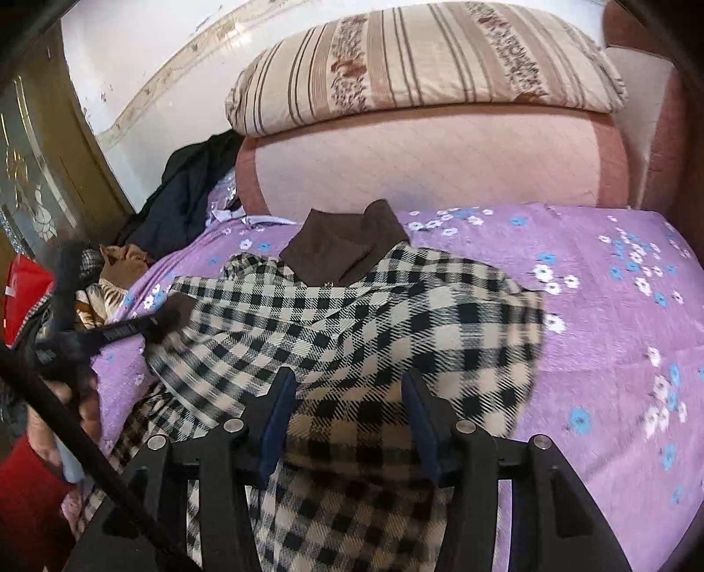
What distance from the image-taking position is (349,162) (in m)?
0.412

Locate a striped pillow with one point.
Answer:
(423, 62)

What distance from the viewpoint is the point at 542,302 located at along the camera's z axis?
0.211 meters

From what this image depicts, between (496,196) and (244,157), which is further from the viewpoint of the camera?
(244,157)

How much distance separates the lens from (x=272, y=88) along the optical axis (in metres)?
0.360

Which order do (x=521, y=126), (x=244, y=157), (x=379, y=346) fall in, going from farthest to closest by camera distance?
1. (x=244, y=157)
2. (x=521, y=126)
3. (x=379, y=346)

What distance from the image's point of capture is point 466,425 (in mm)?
75

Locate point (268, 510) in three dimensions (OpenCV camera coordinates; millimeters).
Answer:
(-59, 154, 150)

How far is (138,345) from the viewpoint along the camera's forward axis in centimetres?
35.6

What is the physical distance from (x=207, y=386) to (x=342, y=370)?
139mm

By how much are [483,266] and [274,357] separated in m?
0.221

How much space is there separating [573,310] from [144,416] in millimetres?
492

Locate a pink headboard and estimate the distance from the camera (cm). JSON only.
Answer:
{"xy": [431, 163], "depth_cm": 37.1}

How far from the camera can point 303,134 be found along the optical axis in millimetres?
411

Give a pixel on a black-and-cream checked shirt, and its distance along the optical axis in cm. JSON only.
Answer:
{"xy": [374, 326], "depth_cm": 19.7}

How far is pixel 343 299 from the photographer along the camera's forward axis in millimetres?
268

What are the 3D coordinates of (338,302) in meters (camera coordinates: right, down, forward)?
(-0.010, 0.001, 0.269)

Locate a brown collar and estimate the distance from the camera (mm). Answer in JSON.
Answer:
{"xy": [343, 247], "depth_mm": 336}

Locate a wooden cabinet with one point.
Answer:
[40, 159]

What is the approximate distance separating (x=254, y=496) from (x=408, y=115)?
0.504 m

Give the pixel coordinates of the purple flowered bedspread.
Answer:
[594,335]

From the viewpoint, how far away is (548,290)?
220 mm

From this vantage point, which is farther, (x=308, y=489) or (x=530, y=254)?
(x=530, y=254)
